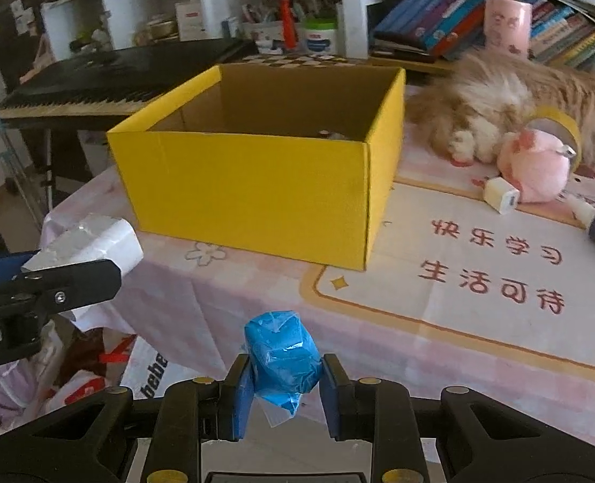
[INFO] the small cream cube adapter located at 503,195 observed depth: 37 centimeters
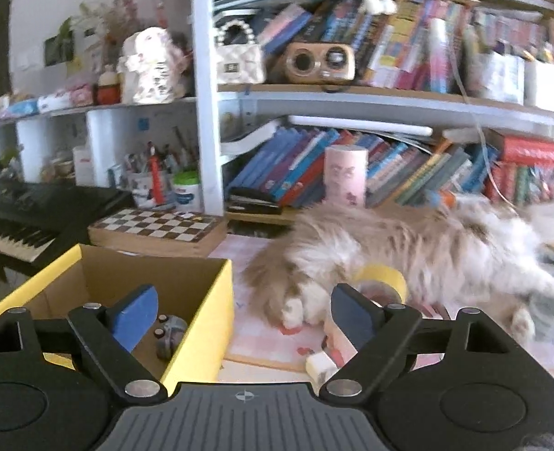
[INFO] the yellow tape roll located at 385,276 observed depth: 46 centimeters
